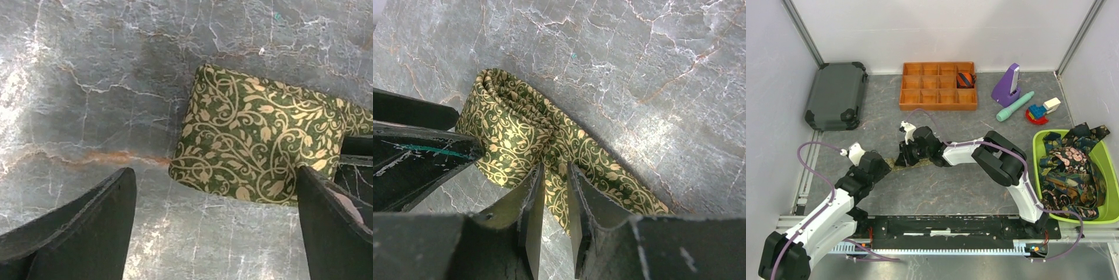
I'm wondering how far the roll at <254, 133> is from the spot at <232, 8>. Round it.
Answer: 6 cm
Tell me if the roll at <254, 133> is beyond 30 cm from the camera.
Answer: No
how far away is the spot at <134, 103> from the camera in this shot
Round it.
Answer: 17 cm
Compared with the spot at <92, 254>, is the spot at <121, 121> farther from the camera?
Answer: Yes
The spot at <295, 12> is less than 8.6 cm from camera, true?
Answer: No
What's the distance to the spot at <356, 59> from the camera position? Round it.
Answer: 19 cm
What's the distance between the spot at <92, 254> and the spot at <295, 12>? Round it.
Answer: 14 cm
